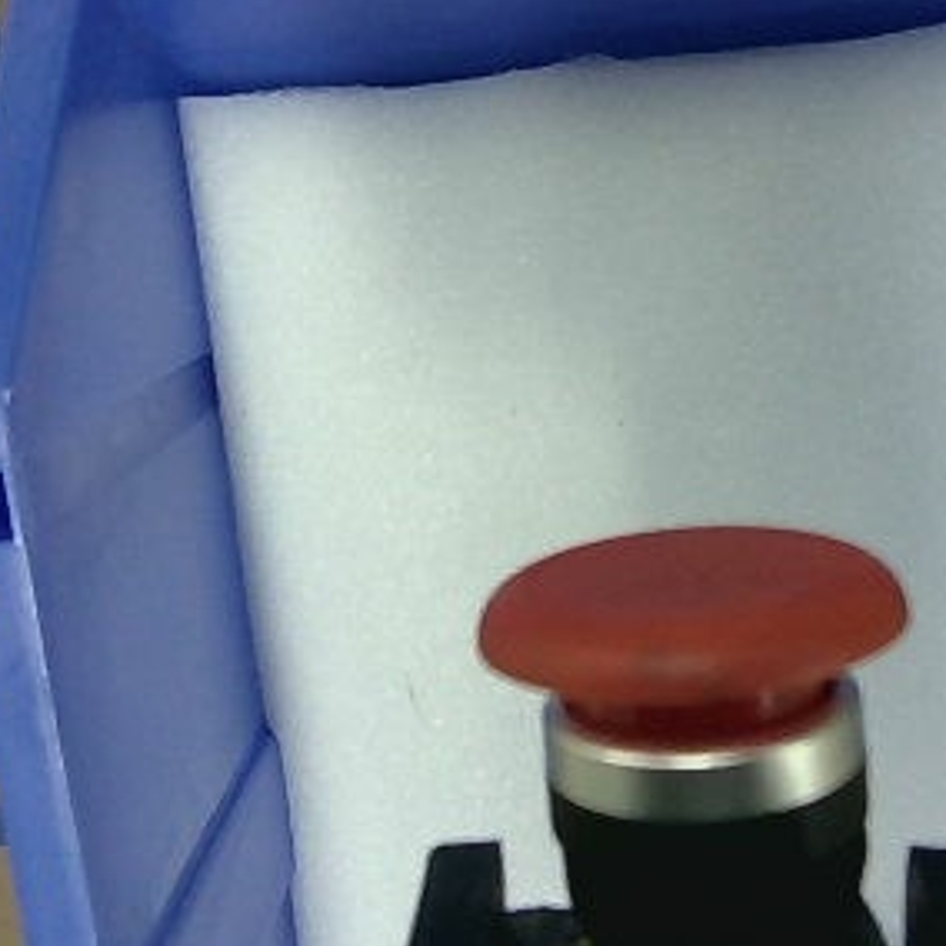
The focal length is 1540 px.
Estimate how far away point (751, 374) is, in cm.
32.7
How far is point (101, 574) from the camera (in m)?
0.25
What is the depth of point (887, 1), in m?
0.31
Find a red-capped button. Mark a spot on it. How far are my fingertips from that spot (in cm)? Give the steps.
Where the fingertips would meet: pixel (724, 933), depth ≈ 16.0 cm
Red-capped button: pixel (681, 637), depth ≈ 13.9 cm
Ahead = object depth − fingertip depth = 13.9 − 16.0 = -2.1 cm
Right of the fingertips ≈ -0.6 cm
Down from the fingertips ≈ -3.4 cm
Distance = √(ahead² + right² + down²) = √((-2.1)² + (-0.6)² + (-3.4)²) = 4.0 cm
